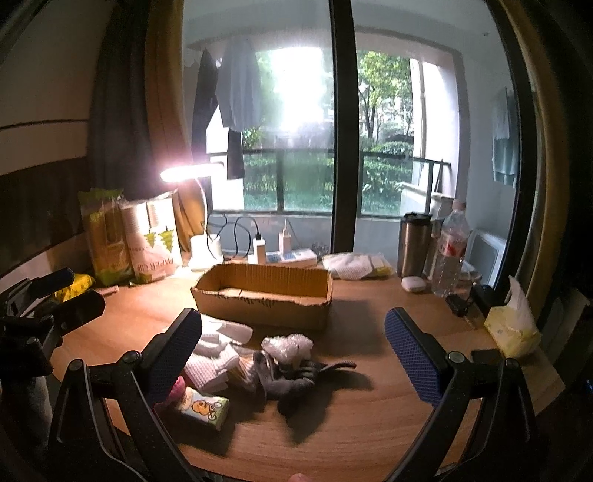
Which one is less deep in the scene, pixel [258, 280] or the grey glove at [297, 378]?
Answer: grey glove at [297, 378]
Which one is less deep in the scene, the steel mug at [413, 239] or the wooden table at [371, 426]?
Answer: wooden table
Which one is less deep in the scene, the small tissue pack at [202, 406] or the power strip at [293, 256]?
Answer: small tissue pack
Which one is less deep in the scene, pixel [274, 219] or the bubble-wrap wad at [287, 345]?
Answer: bubble-wrap wad at [287, 345]
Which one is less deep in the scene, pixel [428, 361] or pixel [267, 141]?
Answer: pixel [428, 361]
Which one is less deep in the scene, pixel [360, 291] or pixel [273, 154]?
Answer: pixel [360, 291]
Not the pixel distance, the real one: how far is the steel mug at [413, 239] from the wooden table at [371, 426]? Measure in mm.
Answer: 438
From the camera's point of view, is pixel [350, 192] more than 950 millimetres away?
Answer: nope
